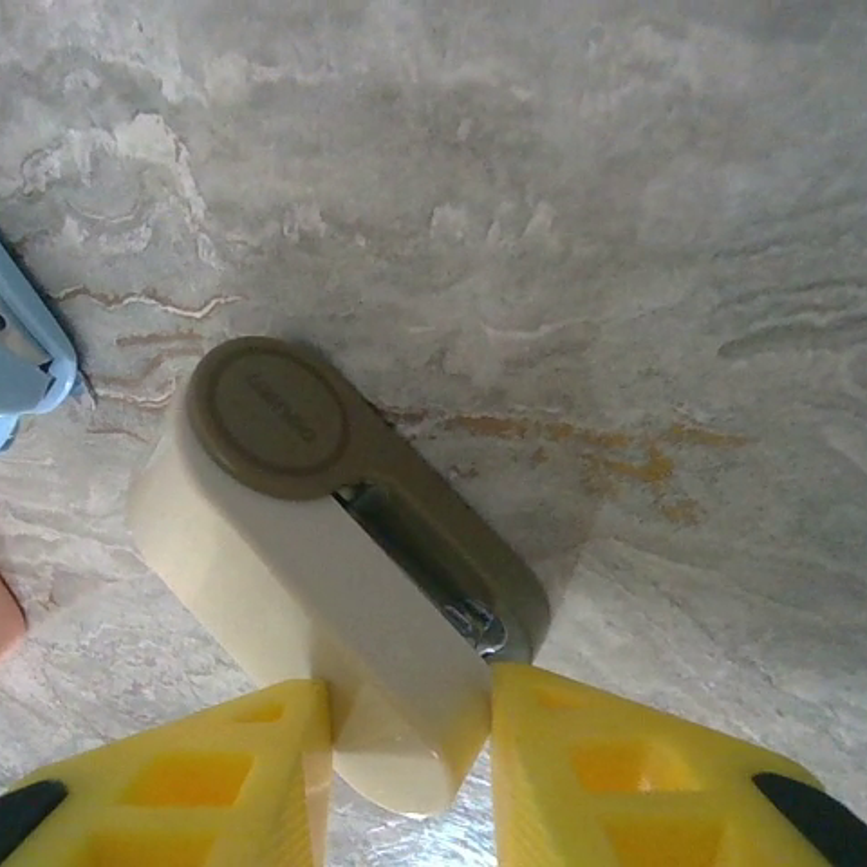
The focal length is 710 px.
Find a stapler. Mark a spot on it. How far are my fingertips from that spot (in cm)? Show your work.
Where the fingertips would meet: pixel (409, 701), depth ≈ 9.3 cm
Stapler: pixel (288, 515), depth ≈ 9.1 cm
Ahead = object depth - fingertip depth = 9.1 - 9.3 = -0.2 cm
Right of the fingertips ≈ -1.6 cm
Down from the fingertips ≈ -2.5 cm
Distance = √(ahead² + right² + down²) = √((-0.2)² + (-1.6)² + (-2.5)²) = 3.0 cm
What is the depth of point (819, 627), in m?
0.09
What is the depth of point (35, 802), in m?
0.06
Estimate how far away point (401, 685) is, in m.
0.09
